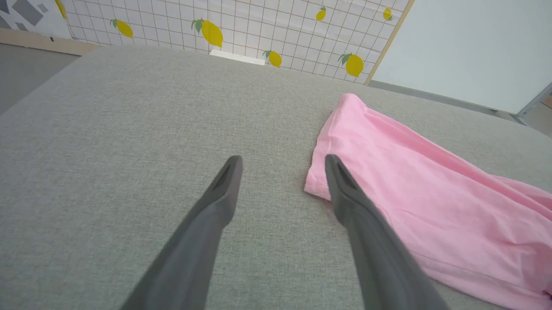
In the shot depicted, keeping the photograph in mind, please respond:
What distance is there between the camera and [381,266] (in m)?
0.057

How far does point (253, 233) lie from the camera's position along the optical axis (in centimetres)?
17.3

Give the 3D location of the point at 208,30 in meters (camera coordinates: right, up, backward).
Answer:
(-0.249, 0.436, -0.782)

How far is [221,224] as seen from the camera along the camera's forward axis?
0.262ft

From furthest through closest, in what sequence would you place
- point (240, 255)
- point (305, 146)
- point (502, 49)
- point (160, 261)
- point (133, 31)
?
1. point (502, 49)
2. point (133, 31)
3. point (305, 146)
4. point (240, 255)
5. point (160, 261)

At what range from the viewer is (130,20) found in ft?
2.473

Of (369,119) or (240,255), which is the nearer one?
(240,255)

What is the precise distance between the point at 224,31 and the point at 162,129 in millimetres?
700

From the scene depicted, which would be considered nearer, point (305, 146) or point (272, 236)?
point (272, 236)

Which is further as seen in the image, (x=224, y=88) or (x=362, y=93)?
(x=362, y=93)

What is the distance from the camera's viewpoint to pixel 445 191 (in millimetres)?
210

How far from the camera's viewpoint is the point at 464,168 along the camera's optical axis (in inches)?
8.99

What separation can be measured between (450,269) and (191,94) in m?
0.326

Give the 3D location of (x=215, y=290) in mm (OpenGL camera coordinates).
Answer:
(-42, -101, -144)

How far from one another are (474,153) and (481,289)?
226mm

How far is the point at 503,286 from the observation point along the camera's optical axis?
174mm

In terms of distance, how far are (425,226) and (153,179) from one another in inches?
9.68

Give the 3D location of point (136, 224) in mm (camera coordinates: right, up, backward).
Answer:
(-109, -61, -161)

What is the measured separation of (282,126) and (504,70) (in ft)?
4.817

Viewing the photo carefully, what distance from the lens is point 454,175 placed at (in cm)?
22.3

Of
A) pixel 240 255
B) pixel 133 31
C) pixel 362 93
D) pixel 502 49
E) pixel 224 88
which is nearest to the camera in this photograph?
pixel 240 255

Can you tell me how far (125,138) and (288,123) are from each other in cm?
18.1

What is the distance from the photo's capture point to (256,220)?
179 mm
